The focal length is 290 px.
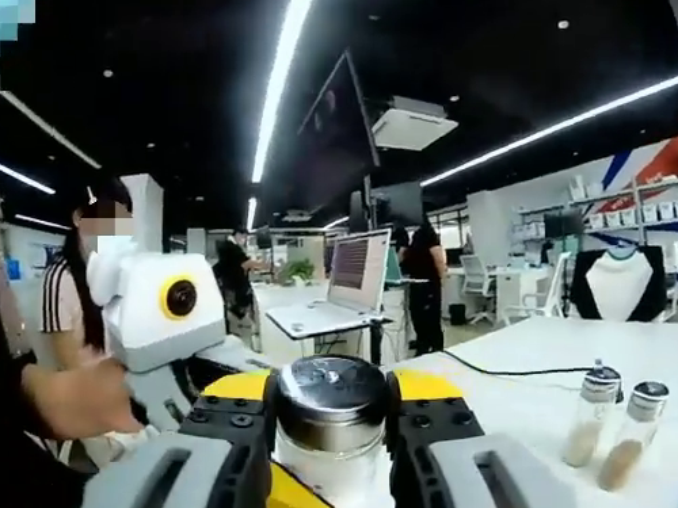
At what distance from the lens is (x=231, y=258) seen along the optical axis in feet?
10.938

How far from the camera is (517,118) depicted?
3032mm

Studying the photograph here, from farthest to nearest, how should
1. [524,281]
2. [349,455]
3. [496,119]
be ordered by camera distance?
[496,119] → [524,281] → [349,455]

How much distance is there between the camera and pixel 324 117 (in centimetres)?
82.9

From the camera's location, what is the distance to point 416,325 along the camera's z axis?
7.387 feet

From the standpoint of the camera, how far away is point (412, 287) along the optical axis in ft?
7.248

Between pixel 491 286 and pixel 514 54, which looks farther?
pixel 491 286

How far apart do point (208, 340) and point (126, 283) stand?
6.7cm

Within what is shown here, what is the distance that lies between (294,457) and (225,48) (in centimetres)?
276.5

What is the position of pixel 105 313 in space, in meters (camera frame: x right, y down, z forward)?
(-0.142, 0.038, 0.129)

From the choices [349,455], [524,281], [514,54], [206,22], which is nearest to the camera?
[349,455]

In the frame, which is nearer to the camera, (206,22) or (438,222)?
(206,22)

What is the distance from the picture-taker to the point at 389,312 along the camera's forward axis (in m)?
2.130

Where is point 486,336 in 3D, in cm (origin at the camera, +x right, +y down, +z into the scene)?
(48.8, 27.7, 83.2)

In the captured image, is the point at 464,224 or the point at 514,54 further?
the point at 464,224

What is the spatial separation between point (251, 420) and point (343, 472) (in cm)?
5.6

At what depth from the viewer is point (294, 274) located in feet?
10.930

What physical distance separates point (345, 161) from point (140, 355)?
713 millimetres

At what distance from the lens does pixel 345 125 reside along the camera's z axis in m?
0.716

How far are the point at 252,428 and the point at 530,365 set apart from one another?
2.351 ft

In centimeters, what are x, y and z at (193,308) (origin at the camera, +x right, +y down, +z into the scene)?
(-8.5, 3.2, 15.0)

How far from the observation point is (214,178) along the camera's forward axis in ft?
15.682

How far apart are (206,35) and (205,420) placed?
8.782ft
